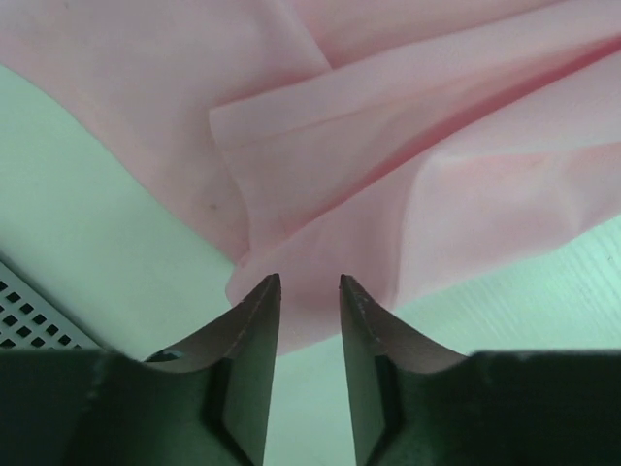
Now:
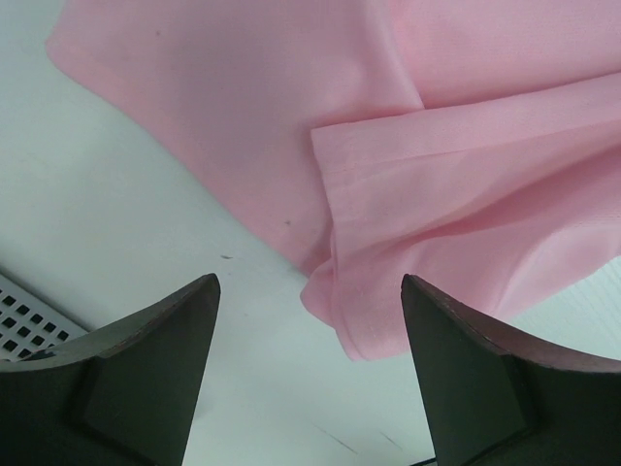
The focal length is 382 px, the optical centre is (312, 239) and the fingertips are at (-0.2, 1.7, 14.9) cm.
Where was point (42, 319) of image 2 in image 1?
[45, 321]
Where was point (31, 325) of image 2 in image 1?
[33, 326]
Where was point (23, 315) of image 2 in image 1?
[26, 314]
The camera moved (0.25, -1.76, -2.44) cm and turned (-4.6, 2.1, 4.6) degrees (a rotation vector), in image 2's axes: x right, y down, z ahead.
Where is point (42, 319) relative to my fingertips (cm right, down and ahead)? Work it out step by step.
Match in image 1: (45, 321)
Lens distortion: small
Corrected for the turn = (45, 321) rotated by (4.6, -2.1, -4.6) degrees = (35, 313)
Shift in x = 35 - 42 = -7 px, too small to triangulate
Depth by eye ~ 26.7 cm
Right of the camera ~ -19.2 cm
Down from the camera ~ 5.7 cm
From the fingertips = (right, down, depth) - fingertips = (-19.2, 5.7, 26.7) - (-0.2, 1.7, 14.9) = (-19.0, 4.0, 11.8) cm
Between the fingers? no
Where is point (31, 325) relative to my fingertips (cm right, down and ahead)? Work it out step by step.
Match in image 1: (33, 326)
Lens distortion: small
Corrected for the turn = (33, 326) rotated by (4.6, -2.1, -4.6) degrees = (23, 319)
Shift in x = 23 - 31 = -8 px, too small to triangulate
Depth by eye ~ 25.8 cm
Right of the camera ~ -19.3 cm
Down from the camera ~ 5.9 cm
From the fingertips = (right, down, depth) - fingertips = (-19.3, 5.9, 25.8) - (-0.2, 1.7, 14.9) = (-19.1, 4.2, 10.9) cm
Between the fingers? no
